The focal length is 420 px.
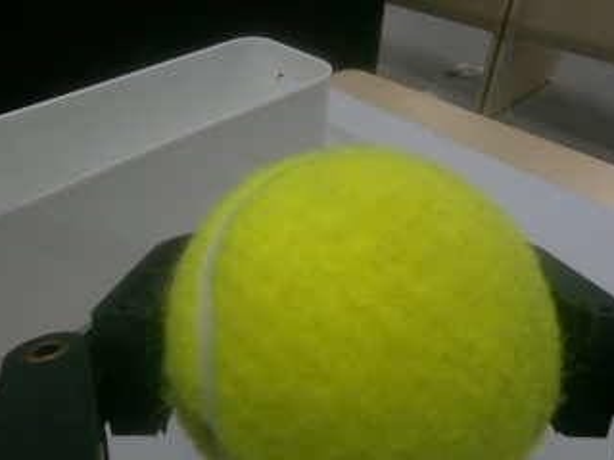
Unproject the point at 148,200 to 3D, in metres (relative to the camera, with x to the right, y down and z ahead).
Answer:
(-0.083, -0.016, 0.219)

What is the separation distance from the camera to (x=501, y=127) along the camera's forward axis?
0.442m

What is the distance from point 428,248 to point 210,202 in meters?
0.209

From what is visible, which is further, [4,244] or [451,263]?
[4,244]

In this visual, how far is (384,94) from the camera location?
50.0cm

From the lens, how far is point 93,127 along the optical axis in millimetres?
268

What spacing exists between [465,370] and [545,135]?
1.892m

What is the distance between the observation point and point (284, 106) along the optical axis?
0.817ft

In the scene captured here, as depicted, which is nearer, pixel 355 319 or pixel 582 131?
pixel 355 319

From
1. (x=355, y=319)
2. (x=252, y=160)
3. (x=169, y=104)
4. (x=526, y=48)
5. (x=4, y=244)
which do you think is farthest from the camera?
(x=526, y=48)

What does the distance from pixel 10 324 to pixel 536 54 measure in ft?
6.739

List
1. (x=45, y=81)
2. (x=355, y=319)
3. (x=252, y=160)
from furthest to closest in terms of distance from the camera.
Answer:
(x=45, y=81)
(x=252, y=160)
(x=355, y=319)

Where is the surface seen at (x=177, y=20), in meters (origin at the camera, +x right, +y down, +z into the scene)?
(-0.323, -0.525, 1.036)

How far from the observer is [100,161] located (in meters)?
0.281

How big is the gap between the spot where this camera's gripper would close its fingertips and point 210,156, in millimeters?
143

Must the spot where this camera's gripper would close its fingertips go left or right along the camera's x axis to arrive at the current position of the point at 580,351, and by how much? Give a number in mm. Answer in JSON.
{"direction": "right", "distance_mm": 37}

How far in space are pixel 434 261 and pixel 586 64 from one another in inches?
103.51

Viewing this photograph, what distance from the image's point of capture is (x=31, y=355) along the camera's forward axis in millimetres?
61

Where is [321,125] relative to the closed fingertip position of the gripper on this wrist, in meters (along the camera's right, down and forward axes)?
(0.001, -0.077, 0.170)

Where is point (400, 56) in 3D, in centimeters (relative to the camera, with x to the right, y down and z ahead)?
(50.8, -94.8, 227.1)

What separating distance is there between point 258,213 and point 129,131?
0.261 meters

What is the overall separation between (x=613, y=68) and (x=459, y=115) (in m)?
2.220

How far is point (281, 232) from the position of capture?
0.057m

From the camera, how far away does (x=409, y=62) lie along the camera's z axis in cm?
220.7

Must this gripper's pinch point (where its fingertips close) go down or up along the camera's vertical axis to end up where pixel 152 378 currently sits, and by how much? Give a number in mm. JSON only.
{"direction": "down", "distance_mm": 18}

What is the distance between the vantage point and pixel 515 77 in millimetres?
1713

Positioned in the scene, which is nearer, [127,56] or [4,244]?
[4,244]
